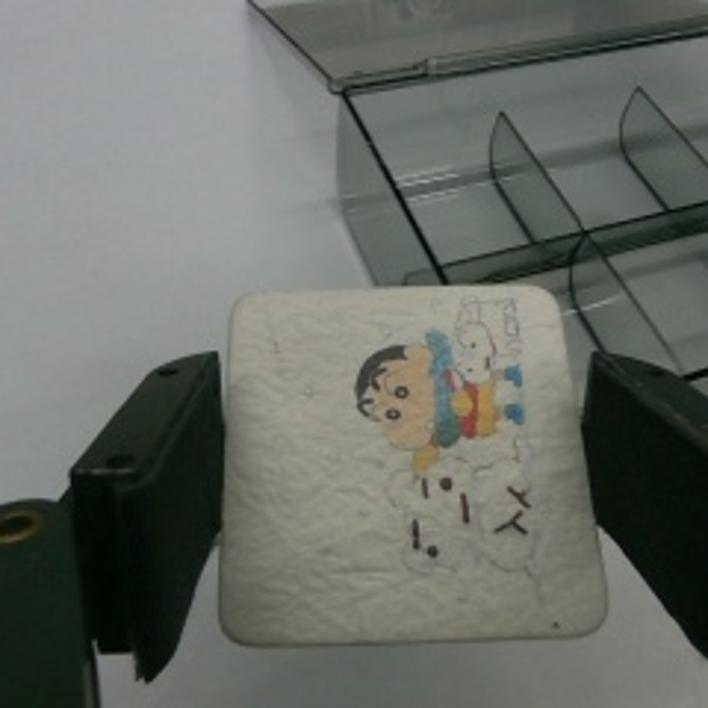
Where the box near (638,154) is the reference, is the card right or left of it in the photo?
left
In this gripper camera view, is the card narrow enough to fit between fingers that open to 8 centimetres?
yes
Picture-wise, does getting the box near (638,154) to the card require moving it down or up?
down
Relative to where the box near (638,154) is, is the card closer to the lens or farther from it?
closer
